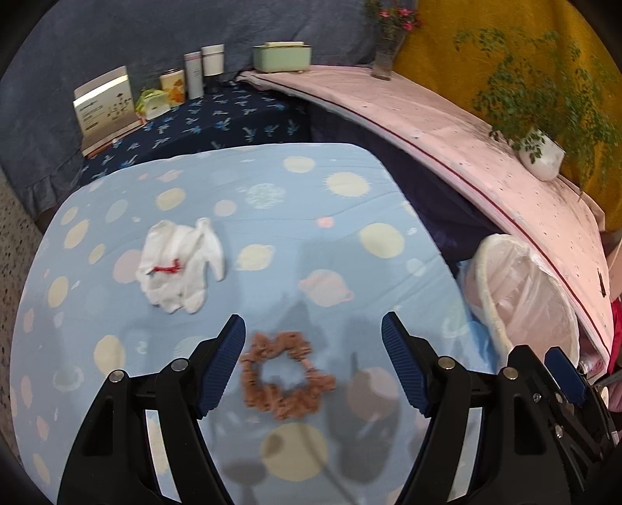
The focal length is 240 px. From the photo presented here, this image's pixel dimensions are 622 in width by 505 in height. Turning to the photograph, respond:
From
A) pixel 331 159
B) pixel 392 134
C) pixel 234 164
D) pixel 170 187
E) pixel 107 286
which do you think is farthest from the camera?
pixel 392 134

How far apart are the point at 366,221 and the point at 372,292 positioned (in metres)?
0.100

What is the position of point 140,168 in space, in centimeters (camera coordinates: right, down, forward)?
(-32.0, -15.6, 34.5)

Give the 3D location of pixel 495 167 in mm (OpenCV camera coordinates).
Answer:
(427, -196, 407)

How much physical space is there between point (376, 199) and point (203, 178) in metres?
0.255

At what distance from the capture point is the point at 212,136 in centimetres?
53.5

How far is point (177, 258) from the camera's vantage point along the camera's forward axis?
0.723 ft

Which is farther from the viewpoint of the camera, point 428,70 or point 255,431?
point 428,70

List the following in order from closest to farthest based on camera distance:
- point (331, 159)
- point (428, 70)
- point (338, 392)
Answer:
point (338, 392) < point (331, 159) < point (428, 70)

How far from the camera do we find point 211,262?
22.9cm

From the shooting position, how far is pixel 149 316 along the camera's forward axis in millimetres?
194

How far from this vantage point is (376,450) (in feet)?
0.464

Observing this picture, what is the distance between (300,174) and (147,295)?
26.2cm

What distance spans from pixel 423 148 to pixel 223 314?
0.433 metres

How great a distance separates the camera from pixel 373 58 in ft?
3.011

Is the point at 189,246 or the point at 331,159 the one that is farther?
the point at 331,159

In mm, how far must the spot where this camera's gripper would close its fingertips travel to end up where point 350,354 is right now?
91

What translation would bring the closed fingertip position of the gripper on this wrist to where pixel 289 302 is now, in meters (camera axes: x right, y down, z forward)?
(-0.020, 0.013, 0.091)

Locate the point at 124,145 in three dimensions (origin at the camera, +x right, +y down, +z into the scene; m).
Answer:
(-0.519, -0.296, 0.463)

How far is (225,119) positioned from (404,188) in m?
0.535

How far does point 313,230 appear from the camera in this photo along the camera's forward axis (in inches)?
10.93

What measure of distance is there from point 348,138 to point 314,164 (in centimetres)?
40.2

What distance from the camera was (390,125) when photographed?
1.403ft

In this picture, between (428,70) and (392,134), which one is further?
(428,70)

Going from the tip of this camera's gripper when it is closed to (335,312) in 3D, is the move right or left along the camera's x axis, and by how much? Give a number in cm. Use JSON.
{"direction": "right", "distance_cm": 2.3}

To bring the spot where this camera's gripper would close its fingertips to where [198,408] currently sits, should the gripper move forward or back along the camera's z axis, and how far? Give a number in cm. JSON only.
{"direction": "back", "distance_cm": 7.3}

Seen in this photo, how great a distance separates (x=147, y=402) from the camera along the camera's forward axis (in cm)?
5.7
